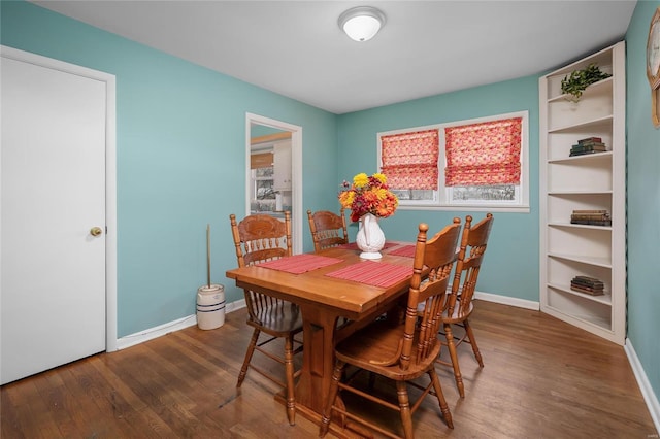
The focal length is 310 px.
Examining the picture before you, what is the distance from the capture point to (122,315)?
2445mm

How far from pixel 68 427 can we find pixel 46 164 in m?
1.59

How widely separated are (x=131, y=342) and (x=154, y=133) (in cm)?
171

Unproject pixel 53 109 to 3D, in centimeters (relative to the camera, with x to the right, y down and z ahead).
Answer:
(-185, -73, 208)

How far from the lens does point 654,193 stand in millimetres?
1733

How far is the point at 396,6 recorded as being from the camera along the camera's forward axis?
209 centimetres

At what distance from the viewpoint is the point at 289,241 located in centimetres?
224

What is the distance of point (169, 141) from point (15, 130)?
0.97 meters

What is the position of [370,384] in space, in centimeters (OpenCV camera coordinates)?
(25, 100, 188)

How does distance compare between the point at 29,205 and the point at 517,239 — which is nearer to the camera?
the point at 29,205

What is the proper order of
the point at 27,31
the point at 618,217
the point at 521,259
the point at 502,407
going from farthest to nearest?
the point at 521,259 > the point at 618,217 > the point at 27,31 > the point at 502,407

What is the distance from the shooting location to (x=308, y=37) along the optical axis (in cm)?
248

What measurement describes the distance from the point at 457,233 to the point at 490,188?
8.45 ft

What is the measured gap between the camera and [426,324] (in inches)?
52.6

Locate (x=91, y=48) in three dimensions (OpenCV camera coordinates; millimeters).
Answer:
(-1740, -1244, 2273)

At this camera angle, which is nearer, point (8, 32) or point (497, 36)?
point (8, 32)

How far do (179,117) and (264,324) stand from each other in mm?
2067

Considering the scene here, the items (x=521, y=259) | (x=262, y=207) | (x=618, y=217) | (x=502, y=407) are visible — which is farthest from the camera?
(x=262, y=207)

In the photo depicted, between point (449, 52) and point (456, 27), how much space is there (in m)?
0.39

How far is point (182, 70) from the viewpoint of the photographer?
2816 millimetres

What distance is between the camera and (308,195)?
14.0 ft

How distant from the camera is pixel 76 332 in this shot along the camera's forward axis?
2221 mm
